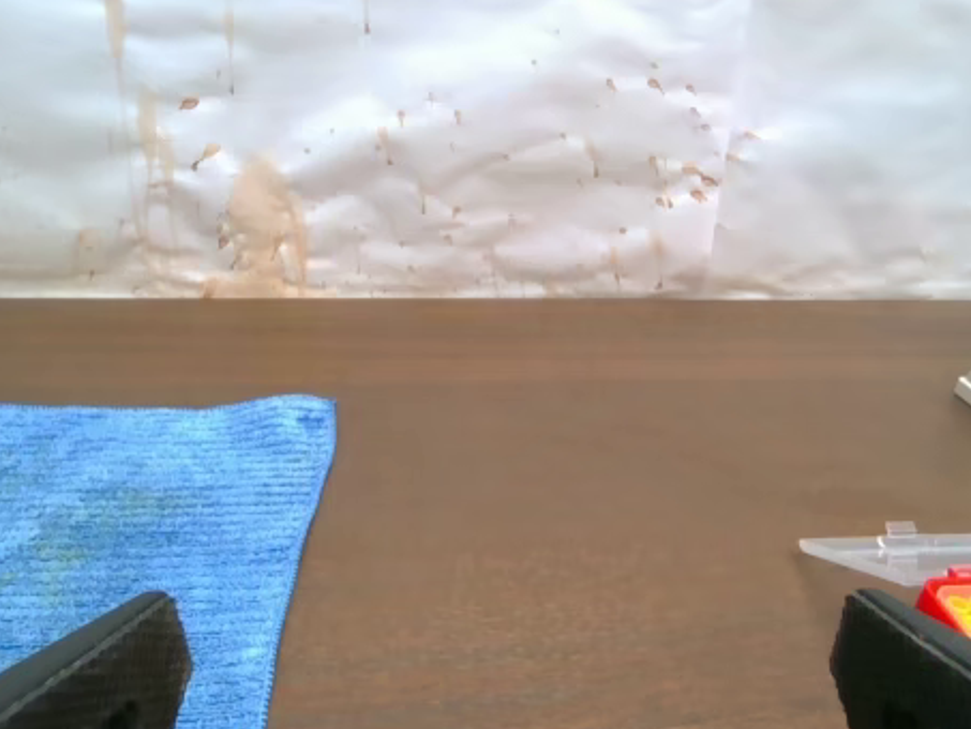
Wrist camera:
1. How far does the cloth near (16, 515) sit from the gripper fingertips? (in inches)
~14.0 inches
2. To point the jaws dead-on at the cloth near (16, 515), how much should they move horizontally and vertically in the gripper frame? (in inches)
left 10.2 inches, then down 5.8 inches
